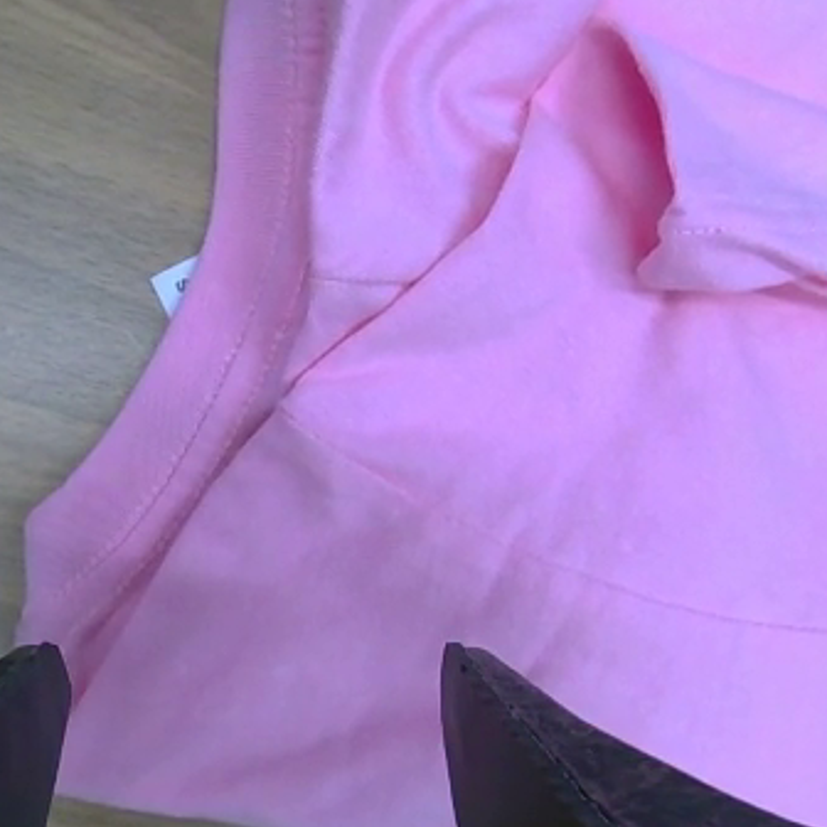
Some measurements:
<question>So in this frame, is the gripper off to the left or the right of the pink cloth at (619, 343)?
A: right
B: left</question>
<answer>B</answer>
<question>Is the white label at (171, 281) at a distance of more than 5 inches from the gripper's fingertips, in a straight line?
A: No
B: Yes</question>
<answer>A</answer>
<question>Looking at this image, if the gripper moves 2.1 inches forward, will the fingertips travel beyond the pink cloth at (619, 343)?
A: Yes
B: No</question>
<answer>B</answer>
